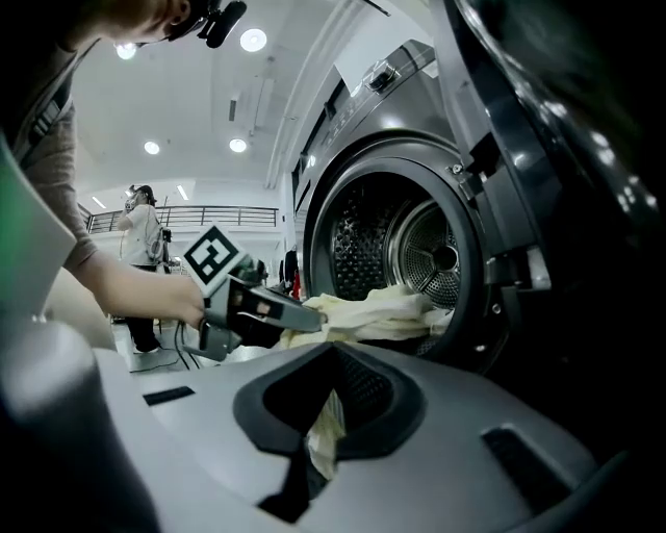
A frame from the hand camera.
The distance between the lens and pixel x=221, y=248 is fifteen centimetres.
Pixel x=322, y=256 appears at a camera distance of forty-seven centimetres.
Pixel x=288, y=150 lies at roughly four hundred eleven centimetres from the camera.
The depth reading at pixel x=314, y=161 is thirty-eight centimetres.
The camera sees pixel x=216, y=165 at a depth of four hundred nine centimetres.
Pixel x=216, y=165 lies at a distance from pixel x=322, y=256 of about six hundred thirty-four centimetres.
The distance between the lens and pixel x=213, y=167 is four hundred eleven centimetres.
